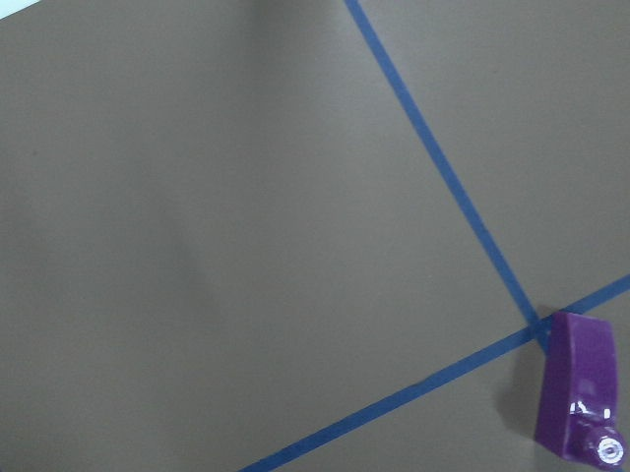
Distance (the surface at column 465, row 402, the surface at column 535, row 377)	0.05 m.
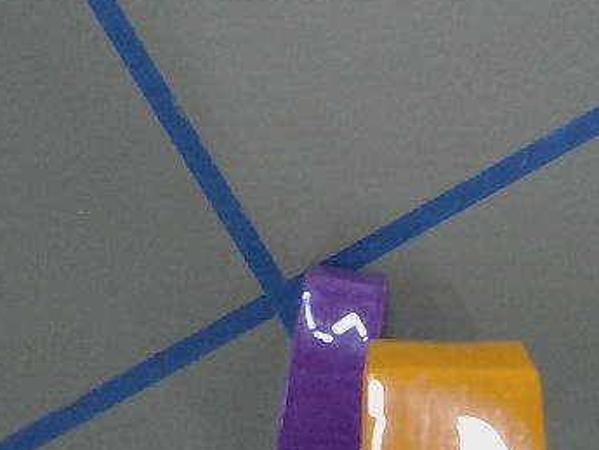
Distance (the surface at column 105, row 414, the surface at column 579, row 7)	0.24 m.
